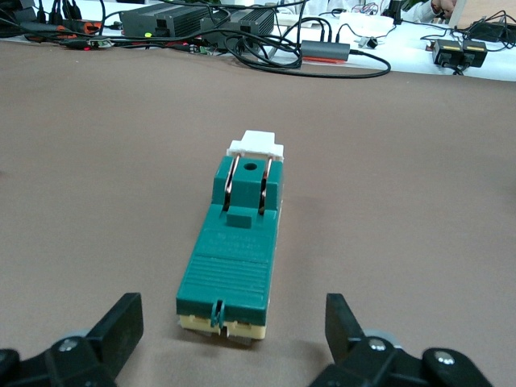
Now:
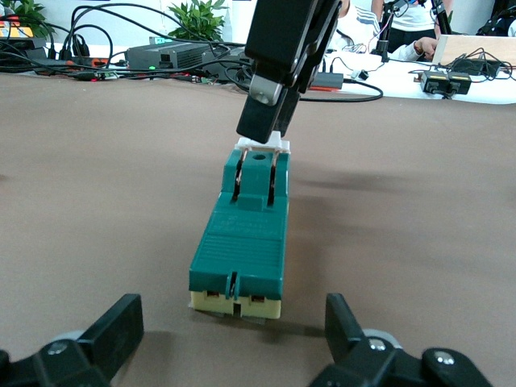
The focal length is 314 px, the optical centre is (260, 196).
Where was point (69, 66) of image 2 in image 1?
[60, 32]
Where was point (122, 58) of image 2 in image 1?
[117, 19]
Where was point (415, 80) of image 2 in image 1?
[427, 48]
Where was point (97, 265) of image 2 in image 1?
[91, 276]
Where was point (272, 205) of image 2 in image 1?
[261, 221]
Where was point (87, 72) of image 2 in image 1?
[79, 41]
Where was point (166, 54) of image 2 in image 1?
[162, 19]
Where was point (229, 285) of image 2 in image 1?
[214, 314]
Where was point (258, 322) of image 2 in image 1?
[244, 342]
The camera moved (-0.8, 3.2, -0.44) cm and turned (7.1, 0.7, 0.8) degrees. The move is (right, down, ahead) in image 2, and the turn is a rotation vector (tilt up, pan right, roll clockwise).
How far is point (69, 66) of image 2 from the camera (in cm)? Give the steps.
Match in image 1: (60, 32)
Lens distortion: small
With the camera's turn undone = (60, 32) rotated by (-7.1, -0.7, -0.8) degrees = (64, 80)
Disparity in y = 80 - 66 = 14 px
Pixels from centre = 80 - 196 = -116 px
Depth = (focal length * move down - pixels from centre * move ahead) / disparity = (314 * 3.2 - (-116) * (-0.44)) / 14 = (1004.8 - 51.04) / 14 = 953.76 / 14 = 68.1 cm
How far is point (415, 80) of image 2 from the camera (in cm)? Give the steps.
Match in image 1: (427, 48)
Lens distortion: small
With the camera's turn undone = (427, 48) rotated by (-7.1, -0.7, -0.8) degrees = (412, 92)
Disparity in y = 92 - 80 = 12 px
Pixels from centre = 92 - 196 = -104 px
Depth = (focal length * move down - pixels from centre * move ahead) / disparity = (314 * 3.2 - (-104) * (-0.44)) / 12 = (1004.8 - 45.76) / 12 = 959.04 / 12 = 79.9 cm
